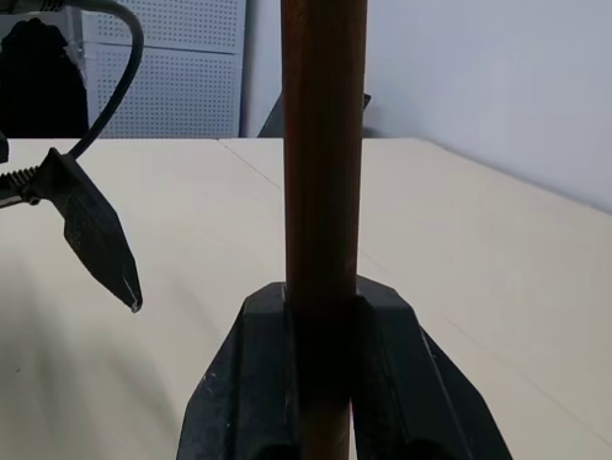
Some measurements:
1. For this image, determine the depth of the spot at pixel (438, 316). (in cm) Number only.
33.9
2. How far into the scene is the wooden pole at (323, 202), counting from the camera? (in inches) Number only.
2.9
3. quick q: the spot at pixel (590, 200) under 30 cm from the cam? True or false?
false
